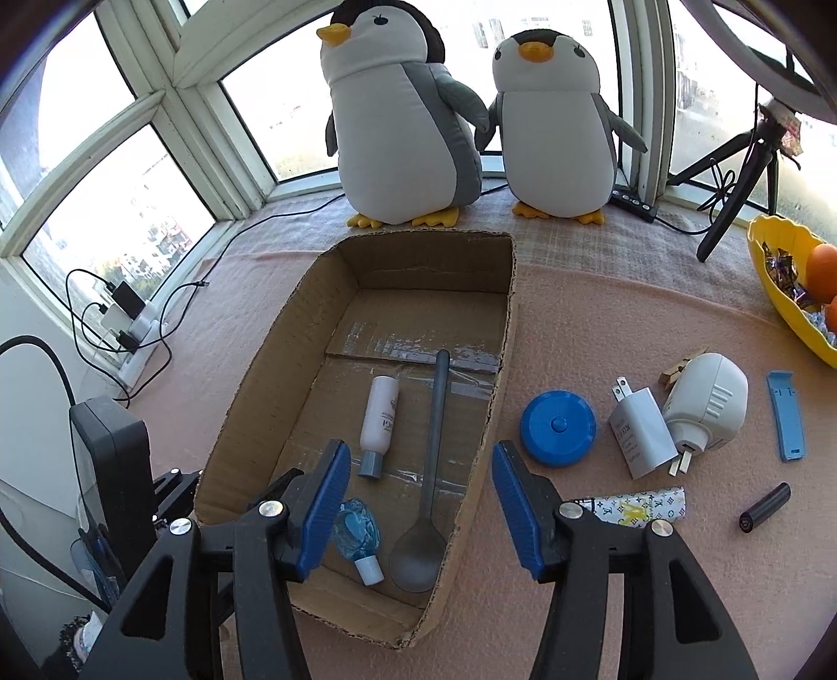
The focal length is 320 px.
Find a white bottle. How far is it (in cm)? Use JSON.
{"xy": [379, 419], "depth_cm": 21.2}
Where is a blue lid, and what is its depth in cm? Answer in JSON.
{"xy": [556, 423], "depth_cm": 18.6}
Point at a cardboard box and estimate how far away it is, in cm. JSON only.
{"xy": [379, 303], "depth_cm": 29.4}
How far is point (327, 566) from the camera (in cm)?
18.2
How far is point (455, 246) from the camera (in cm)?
23.9
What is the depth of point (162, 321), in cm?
44.7
